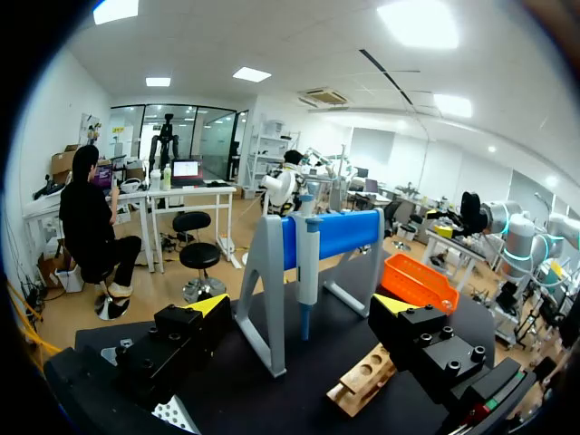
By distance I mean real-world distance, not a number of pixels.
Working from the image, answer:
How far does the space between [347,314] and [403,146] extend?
5.599 m

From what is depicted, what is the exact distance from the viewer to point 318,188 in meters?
4.529

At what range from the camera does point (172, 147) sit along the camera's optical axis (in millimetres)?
2242

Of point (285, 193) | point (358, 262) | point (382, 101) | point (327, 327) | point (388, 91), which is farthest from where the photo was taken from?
point (382, 101)

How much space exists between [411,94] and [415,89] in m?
0.251

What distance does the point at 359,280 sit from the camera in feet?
2.004

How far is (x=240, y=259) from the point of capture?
6.388ft

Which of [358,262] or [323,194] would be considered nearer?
[358,262]

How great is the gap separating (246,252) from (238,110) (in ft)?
15.529

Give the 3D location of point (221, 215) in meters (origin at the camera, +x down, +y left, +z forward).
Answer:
(-0.197, 1.300, 3.050)

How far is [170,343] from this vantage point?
53 mm

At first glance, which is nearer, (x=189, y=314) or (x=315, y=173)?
(x=189, y=314)

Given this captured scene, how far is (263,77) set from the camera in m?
2.762

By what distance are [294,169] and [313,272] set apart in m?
2.100

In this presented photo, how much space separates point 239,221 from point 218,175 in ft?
10.653

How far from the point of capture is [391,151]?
4874mm

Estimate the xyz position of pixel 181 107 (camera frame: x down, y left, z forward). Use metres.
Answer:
(-3.329, 3.263, 3.837)

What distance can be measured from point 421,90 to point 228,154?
17.228ft

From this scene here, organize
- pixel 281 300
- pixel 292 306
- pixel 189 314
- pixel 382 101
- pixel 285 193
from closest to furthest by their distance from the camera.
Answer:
pixel 189 314, pixel 281 300, pixel 292 306, pixel 285 193, pixel 382 101

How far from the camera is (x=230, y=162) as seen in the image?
5.341 m

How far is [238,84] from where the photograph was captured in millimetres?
3266

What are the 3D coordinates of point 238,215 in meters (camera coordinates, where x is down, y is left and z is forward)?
(-0.199, 1.022, 3.156)
